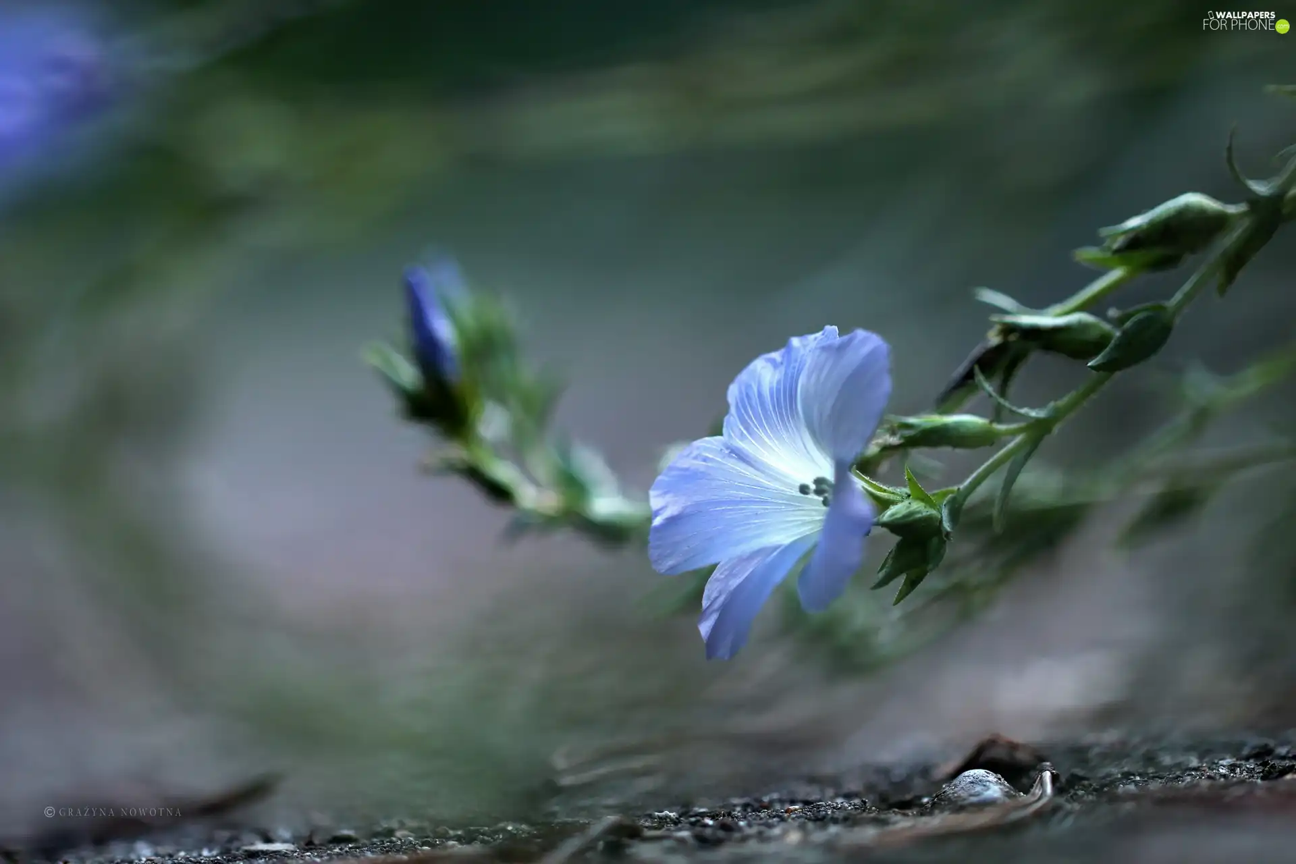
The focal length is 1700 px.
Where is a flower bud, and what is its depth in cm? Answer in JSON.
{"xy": [1170, 229], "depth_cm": 13.4}
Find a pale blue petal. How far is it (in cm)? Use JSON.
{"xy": [722, 508], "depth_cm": 12.7}
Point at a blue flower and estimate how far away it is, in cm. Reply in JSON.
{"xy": [775, 482], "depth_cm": 12.9}
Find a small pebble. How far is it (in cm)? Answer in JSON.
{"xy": [973, 790], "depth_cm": 12.9}
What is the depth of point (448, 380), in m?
0.189
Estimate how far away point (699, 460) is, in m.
0.127
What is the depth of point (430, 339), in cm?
18.5
